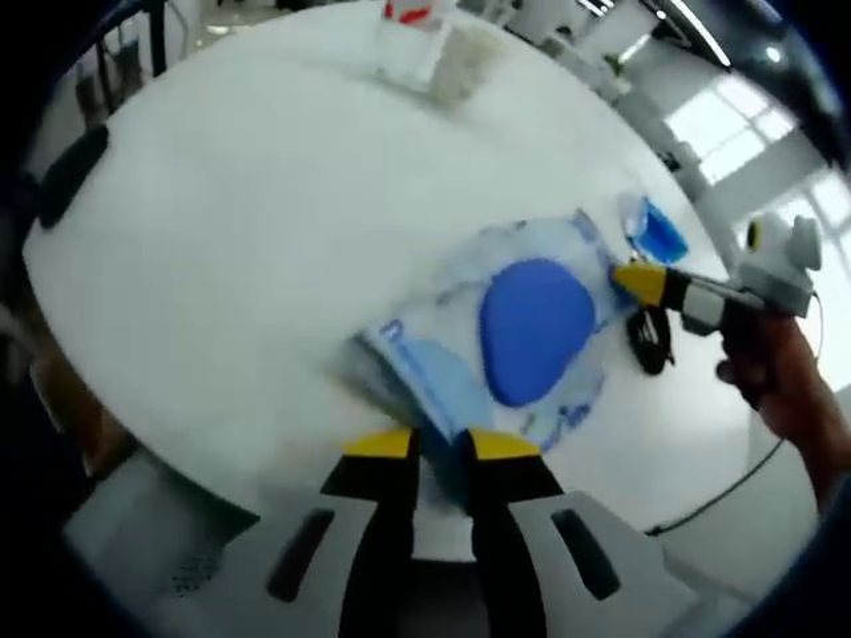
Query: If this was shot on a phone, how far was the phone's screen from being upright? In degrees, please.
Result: 63 deg.
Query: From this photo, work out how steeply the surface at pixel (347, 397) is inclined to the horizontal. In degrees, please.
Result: 0 deg.
